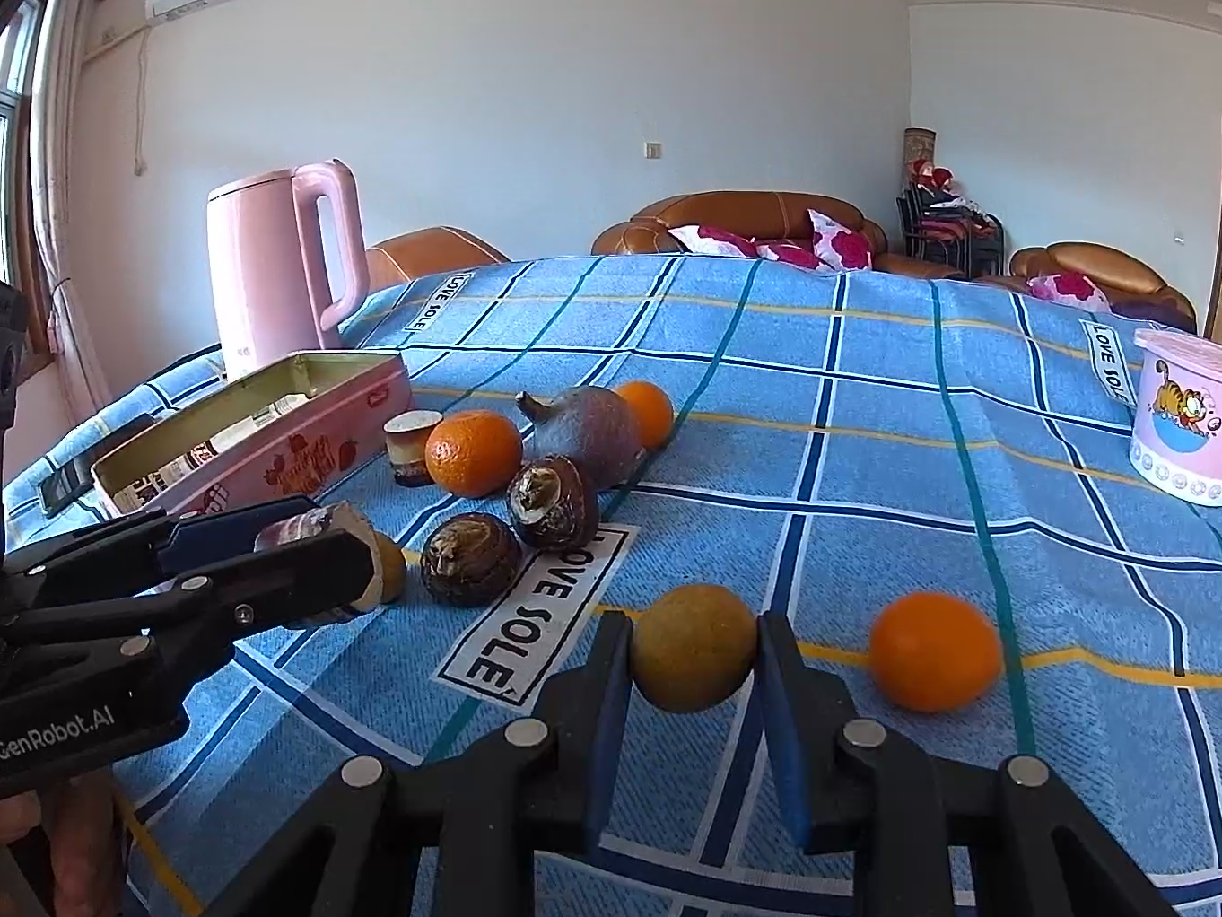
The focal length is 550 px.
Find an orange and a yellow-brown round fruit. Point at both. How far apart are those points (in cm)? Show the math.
Orange: pixel (936, 652), depth ≈ 12.8 cm
Yellow-brown round fruit: pixel (693, 661), depth ≈ 10.3 cm
Gap across the image ≈ 6.4 cm
Depth gap = 12.8 - 10.3 = 2.5 cm
Straight-line distance = √(gap across the image² + depth gap²) = √(6.4² + 2.5²) = 6.9 cm
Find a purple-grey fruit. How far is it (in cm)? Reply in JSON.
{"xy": [589, 434], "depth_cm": 22.0}
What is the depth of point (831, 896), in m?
0.092
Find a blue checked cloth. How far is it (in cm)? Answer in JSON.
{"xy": [952, 450], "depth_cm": 26.5}
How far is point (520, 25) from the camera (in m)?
1.796
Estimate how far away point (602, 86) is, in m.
2.183
